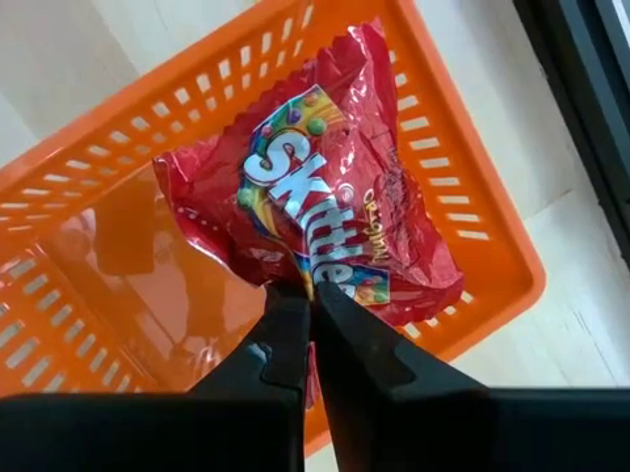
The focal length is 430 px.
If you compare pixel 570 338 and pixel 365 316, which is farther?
pixel 570 338

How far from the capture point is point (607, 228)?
20.8 centimetres

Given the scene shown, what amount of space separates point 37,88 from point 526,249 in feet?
0.57

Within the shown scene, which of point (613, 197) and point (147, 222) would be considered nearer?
point (147, 222)

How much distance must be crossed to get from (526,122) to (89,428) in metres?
0.20

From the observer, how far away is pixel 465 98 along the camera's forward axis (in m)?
0.18

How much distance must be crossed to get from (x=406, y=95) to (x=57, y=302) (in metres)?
0.14

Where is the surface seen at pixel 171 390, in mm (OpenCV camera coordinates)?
(-59, 63, 171)

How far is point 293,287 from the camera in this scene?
10.5 centimetres

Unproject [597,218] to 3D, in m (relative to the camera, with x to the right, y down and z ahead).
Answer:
(0.129, -0.008, 0.206)

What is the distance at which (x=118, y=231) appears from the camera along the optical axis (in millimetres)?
155

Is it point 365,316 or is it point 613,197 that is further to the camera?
point 613,197

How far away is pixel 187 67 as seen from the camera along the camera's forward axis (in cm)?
10.4

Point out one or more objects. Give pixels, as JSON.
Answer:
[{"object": "red packet", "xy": [320, 197]}]

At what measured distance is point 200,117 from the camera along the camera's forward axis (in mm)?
140

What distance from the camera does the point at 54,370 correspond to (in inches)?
5.10

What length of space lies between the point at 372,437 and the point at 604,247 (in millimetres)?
191

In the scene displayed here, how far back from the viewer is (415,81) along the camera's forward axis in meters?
0.12
